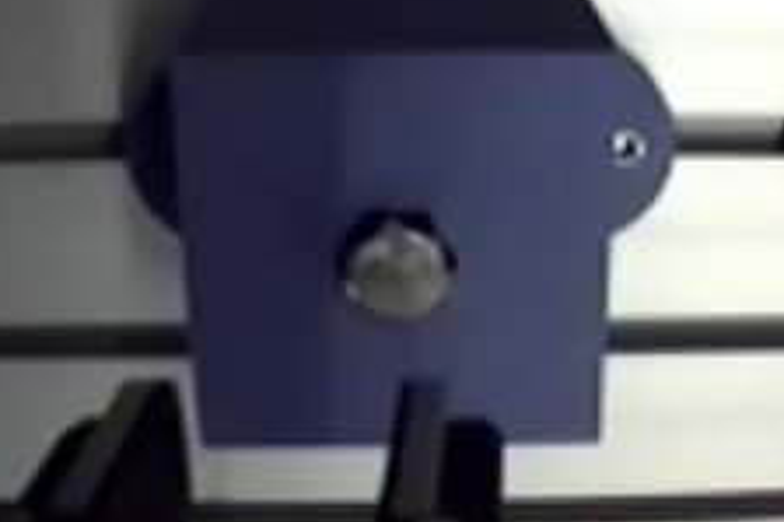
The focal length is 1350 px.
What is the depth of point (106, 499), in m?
0.14
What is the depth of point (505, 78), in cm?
21.7
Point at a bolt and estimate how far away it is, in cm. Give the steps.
Location: (400, 261)
Edges: (341, 268), (453, 268)
Span in pixels = 453 - 341 = 112 px
Physical span: about 1.9 cm
Depth = focal length * physical span / span in pixels = 1350 * 1.9 / 112 = 22.9 cm
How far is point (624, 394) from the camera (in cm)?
32.5
